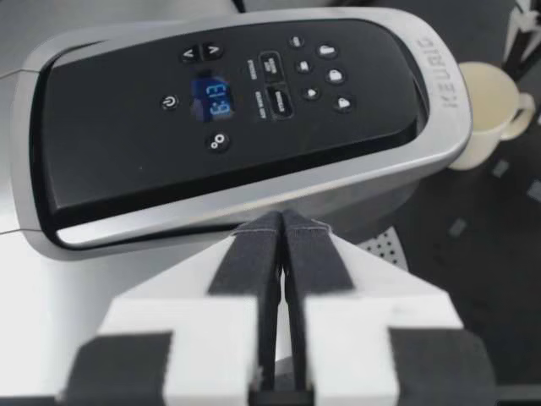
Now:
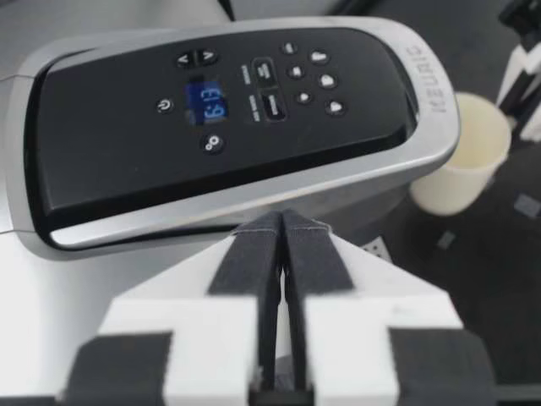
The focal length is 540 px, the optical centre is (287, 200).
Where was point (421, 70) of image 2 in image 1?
[432, 63]
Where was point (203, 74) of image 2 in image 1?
[209, 68]
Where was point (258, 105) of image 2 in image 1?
[264, 101]
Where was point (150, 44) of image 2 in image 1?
[155, 37]
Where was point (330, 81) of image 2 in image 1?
[338, 76]
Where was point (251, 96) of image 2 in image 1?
[257, 91]
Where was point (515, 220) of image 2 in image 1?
[529, 209]
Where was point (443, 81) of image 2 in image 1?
[455, 74]
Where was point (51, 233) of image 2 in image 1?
[58, 232]
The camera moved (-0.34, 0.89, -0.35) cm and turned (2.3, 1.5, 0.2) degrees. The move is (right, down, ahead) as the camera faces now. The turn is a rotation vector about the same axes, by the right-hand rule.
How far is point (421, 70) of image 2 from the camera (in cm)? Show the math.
In image 1: (432, 63)
Lens distortion: small
Corrected for the turn = (432, 63) rotated by (-2.3, -1.5, -0.2) degrees = (415, 86)
Shift in y = 86 − 70 = 16 px
Pixels from centre = 86 − 200 = -114 px
Depth = (focal length × move down − pixels from centre × move ahead) / shift = (540 × 0.89 − (-114) × (-0.35)) / 16 = (480.6 − 39.9) / 16 = 440.7 / 16 = 27.5 cm
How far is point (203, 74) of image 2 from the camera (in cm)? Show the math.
In image 1: (209, 68)
Lens distortion: small
Corrected for the turn = (209, 68) rotated by (-2.3, -1.5, -0.2) degrees = (195, 91)
Shift in y = 91 − 74 = 17 px
Pixels from centre = 91 − 200 = -109 px
Depth = (focal length × move down − pixels from centre × move ahead) / shift = (540 × 0.89 − (-109) × (-0.35)) / 17 = (480.6 − 38.15) / 17 = 442.45 / 17 = 26.0 cm
